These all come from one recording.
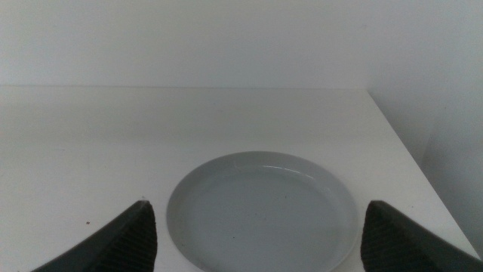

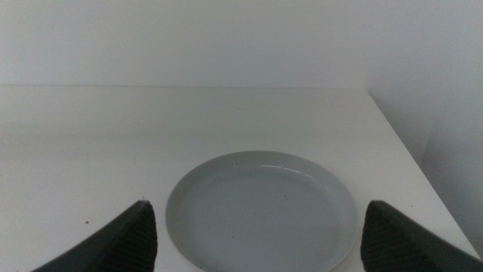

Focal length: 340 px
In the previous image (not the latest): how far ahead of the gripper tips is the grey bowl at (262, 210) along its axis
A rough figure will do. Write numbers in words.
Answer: twenty-one centimetres
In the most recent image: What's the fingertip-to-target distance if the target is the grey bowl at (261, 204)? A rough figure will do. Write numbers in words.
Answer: twenty-five centimetres
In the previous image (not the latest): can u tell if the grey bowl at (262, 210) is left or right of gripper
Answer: right
